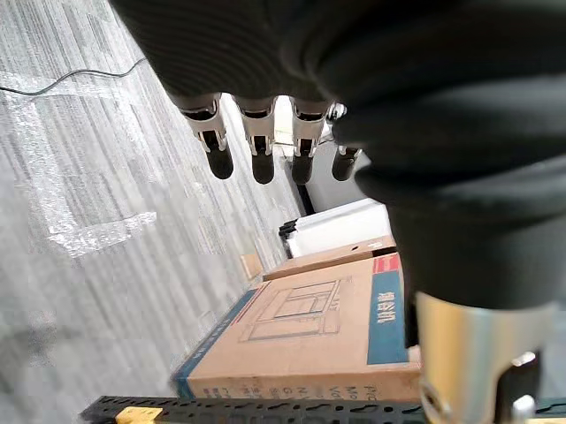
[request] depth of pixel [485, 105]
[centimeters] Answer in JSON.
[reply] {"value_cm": 4.4}
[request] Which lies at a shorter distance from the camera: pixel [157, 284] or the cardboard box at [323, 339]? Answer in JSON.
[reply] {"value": "cardboard box at [323, 339]"}
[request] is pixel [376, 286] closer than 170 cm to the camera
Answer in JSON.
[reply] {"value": true}
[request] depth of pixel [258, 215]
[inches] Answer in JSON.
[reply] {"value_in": 50.1}
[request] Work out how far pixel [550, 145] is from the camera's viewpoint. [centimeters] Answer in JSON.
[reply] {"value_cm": 4.5}
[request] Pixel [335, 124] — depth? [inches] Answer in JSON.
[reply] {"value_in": 2.8}
